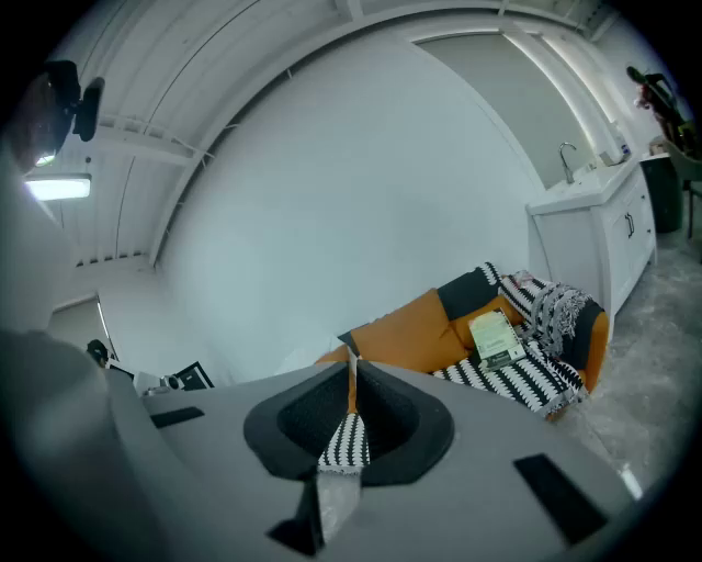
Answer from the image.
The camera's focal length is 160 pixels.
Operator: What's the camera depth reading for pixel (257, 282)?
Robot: 1.20 m.
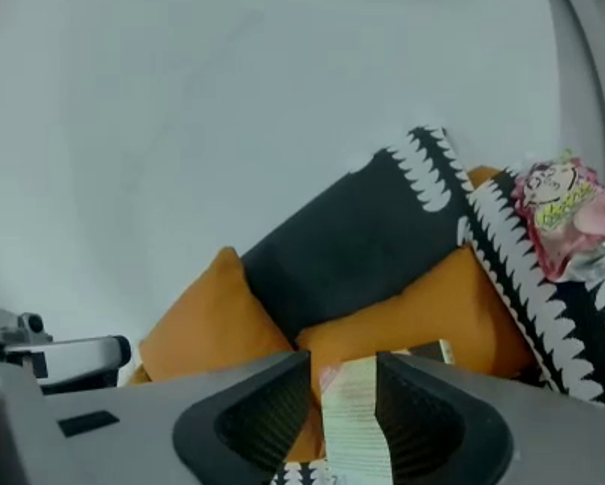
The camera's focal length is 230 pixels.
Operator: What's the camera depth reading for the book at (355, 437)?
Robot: 0.21 m.
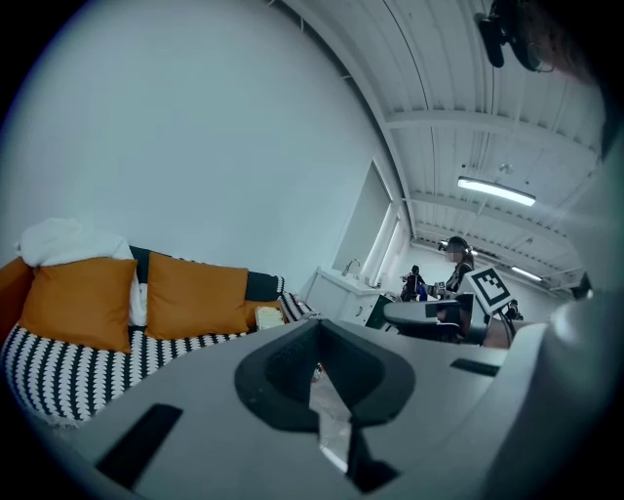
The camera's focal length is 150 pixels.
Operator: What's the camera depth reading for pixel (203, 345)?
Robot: 0.51 m.
